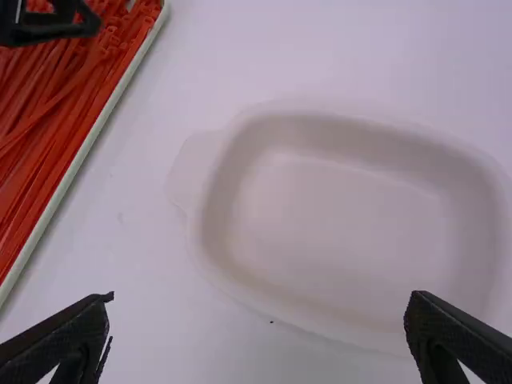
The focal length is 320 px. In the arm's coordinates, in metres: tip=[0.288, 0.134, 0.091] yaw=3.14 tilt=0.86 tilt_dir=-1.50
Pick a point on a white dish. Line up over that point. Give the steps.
White dish: at (324, 214)
Where the gripper would land: (273, 319)
Gap right in the picture ≈ 0.038 m
Gap up in the picture ≈ 0.074 m
Picture right, in the arm's axes = (cos(yaw), sin(yaw)) = (cos(3.14), sin(3.14)) = (-1.000, 0.002)
Picture up, in the arm's axes = (-sin(yaw), cos(yaw)) = (-0.002, -1.000)
Move = gap right × picture right + gap up × picture up = 0.038 × (-1.000, 0.002) + 0.074 × (-0.002, -1.000) = (-0.038, -0.074) m
Target = tip + move = (0.288, 0.134) + (-0.038, -0.074) = (0.250, 0.060) m
Length of the move = √((-0.038)² + (-0.074)²) = 0.083 m
Already lined up (within 0.02 m)? 0.083 ≥ 0.02, so no
